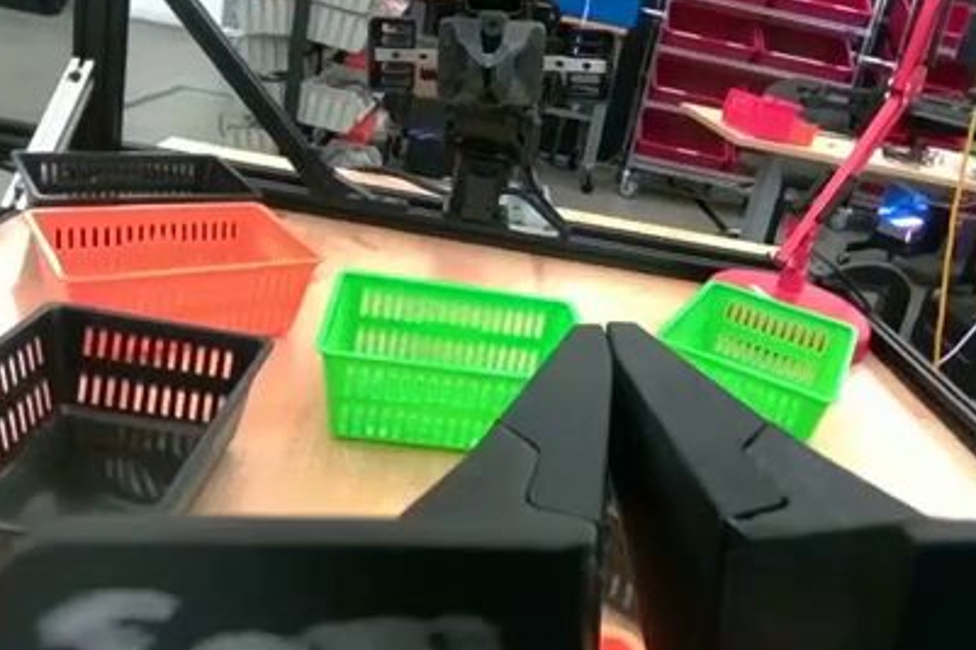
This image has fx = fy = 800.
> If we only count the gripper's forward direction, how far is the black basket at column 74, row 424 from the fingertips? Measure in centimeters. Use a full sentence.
Ignoring sideways offset, the black basket at column 74, row 424 is ahead of the fingertips along the gripper's axis by 21.9 centimeters.
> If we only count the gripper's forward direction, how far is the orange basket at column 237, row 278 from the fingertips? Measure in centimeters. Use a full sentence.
Ignoring sideways offset, the orange basket at column 237, row 278 is ahead of the fingertips along the gripper's axis by 32.4 centimeters.
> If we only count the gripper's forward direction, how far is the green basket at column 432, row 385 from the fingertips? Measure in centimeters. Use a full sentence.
Ignoring sideways offset, the green basket at column 432, row 385 is ahead of the fingertips along the gripper's axis by 25.5 centimeters.
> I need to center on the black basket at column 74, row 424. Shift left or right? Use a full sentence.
Horizontally, the black basket at column 74, row 424 is offset from the gripper to the left.
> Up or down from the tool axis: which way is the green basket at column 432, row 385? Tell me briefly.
You'd move down.
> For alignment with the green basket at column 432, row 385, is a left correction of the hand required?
Yep
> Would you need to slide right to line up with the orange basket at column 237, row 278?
Nope
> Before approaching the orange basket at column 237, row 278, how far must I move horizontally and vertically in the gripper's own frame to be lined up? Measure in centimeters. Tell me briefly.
It's 17.7 centimeters to the left and 13.8 centimeters down.
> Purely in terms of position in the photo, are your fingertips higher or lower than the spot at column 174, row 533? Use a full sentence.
The fingertips are higher in the photo.
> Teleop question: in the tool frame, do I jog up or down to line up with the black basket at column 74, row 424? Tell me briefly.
Shift down.
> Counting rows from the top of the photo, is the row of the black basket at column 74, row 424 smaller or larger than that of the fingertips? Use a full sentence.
The row number is larger for the black basket at column 74, row 424.
